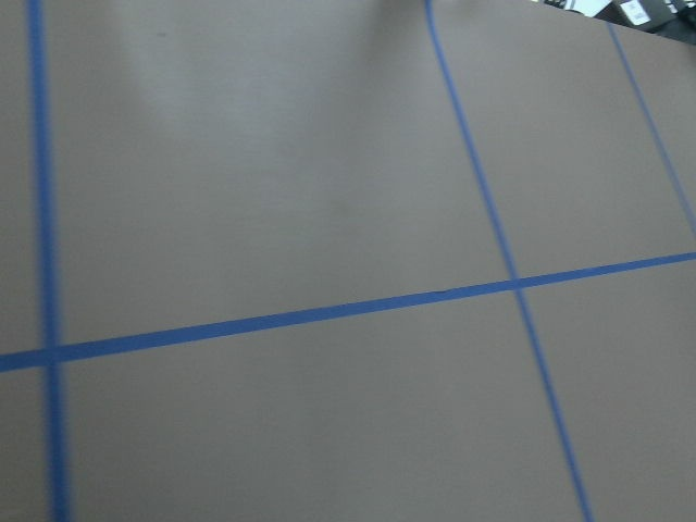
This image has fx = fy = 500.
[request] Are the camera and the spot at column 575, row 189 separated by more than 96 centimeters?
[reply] No
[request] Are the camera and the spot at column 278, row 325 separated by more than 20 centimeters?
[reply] Yes
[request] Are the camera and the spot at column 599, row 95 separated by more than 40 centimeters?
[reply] Yes
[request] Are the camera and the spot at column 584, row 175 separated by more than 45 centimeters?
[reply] Yes
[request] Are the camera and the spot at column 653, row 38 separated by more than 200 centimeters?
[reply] No
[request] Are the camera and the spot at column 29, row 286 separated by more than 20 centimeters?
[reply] Yes
